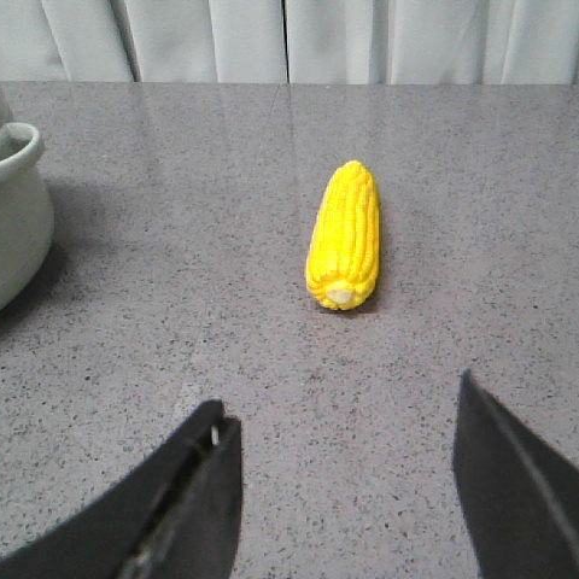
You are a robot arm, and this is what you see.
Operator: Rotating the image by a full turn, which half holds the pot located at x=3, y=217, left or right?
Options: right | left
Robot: left
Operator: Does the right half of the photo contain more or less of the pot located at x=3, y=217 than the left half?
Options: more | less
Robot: less
